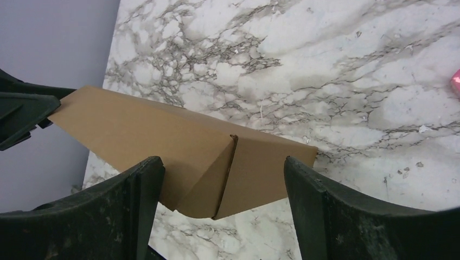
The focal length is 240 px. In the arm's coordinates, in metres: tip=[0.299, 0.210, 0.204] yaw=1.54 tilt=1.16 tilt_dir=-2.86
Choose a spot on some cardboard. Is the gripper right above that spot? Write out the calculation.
Cardboard: pixel (222, 158)
Spot straight below the gripper: (228, 161)
Error right in the picture ≈ -0.001 m
Error up in the picture ≈ 0.002 m
Picture right, in the arm's axes = (cos(yaw), sin(yaw)) = (cos(1.54), sin(1.54)) = (0.031, 1.000)
Picture up, in the arm's axes = (-sin(yaw), cos(yaw)) = (-1.000, 0.031)
Move = error right × picture right + error up × picture up = -0.001 × (0.031, 1.000) + 0.002 × (-1.000, 0.031) = (-0.002, -0.001) m
Goal = tip + move = (0.299, 0.210) + (-0.002, -0.001) = (0.297, 0.209) m
Distance to move = √((-0.002)² + (-0.001)²) = 0.002 m
Lined up (within 0.02 m)? 0.002 < 0.02, so yes
